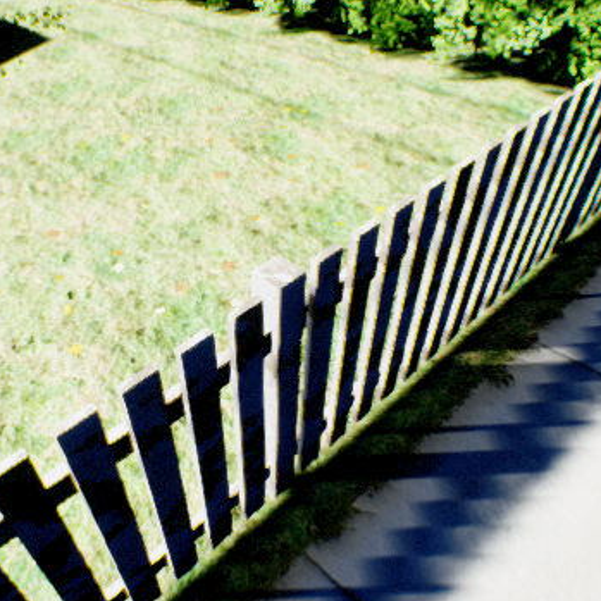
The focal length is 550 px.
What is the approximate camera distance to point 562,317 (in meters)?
3.43

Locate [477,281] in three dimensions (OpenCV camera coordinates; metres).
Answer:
(0.90, -0.09, 3.16)

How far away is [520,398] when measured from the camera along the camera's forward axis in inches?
117

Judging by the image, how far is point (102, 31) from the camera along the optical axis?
25.7ft

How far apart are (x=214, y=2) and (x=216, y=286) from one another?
614 cm

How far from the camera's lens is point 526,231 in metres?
3.29

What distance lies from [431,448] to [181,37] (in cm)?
686

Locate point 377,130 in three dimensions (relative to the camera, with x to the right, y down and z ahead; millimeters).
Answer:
(657, -1569, 5431)

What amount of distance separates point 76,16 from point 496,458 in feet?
29.3

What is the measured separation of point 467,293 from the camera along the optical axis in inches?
121

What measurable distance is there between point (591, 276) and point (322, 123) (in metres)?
2.86

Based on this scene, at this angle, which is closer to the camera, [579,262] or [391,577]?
[391,577]

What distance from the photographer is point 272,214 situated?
4.34 metres

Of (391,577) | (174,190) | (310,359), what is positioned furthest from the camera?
(174,190)

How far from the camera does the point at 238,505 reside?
251 centimetres

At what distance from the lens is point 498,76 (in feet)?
20.9

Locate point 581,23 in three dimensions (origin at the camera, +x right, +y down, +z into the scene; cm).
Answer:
(238, -242, 552)

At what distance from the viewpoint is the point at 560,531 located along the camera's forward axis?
8.03 ft

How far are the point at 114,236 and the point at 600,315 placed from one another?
320 cm

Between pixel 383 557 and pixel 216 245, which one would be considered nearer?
pixel 383 557

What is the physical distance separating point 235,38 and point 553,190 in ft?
18.1

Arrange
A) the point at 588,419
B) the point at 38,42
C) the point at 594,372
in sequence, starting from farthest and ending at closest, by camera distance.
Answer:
1. the point at 38,42
2. the point at 594,372
3. the point at 588,419

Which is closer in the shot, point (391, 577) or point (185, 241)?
point (391, 577)
